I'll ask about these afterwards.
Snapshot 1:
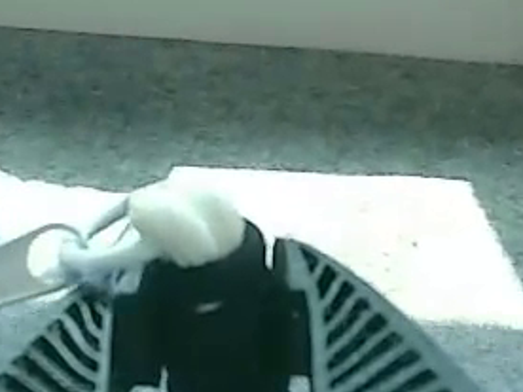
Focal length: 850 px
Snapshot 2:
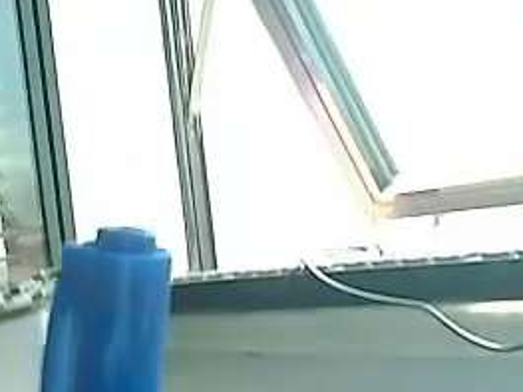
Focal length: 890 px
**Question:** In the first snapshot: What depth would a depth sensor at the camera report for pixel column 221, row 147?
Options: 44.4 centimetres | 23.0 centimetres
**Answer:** 44.4 centimetres

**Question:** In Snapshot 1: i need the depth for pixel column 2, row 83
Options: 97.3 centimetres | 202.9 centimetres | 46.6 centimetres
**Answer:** 46.6 centimetres

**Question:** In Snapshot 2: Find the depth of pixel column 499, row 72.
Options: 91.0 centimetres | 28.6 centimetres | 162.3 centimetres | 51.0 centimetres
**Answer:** 91.0 centimetres

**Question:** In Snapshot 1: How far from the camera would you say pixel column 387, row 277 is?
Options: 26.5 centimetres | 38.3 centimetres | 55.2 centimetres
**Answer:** 38.3 centimetres

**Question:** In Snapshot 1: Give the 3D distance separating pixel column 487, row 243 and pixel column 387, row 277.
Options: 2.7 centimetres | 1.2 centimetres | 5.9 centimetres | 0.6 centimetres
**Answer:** 5.9 centimetres

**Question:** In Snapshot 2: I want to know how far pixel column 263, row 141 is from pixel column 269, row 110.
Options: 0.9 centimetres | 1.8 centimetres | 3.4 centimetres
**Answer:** 3.4 centimetres

